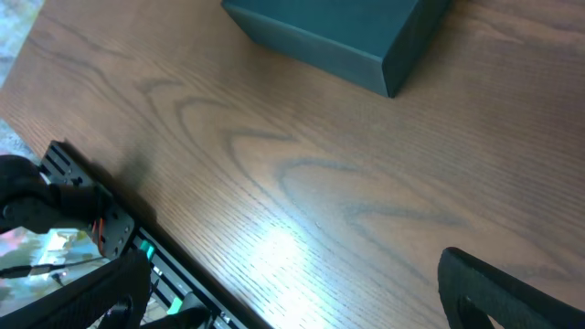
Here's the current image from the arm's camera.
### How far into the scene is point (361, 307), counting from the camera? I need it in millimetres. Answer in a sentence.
The camera is 294 millimeters from point (361, 307).

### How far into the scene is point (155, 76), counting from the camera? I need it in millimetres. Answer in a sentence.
The camera is 490 millimeters from point (155, 76).

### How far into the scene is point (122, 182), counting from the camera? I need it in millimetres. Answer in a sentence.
The camera is 475 millimeters from point (122, 182).

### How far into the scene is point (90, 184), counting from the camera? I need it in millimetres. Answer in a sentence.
The camera is 459 millimeters from point (90, 184).

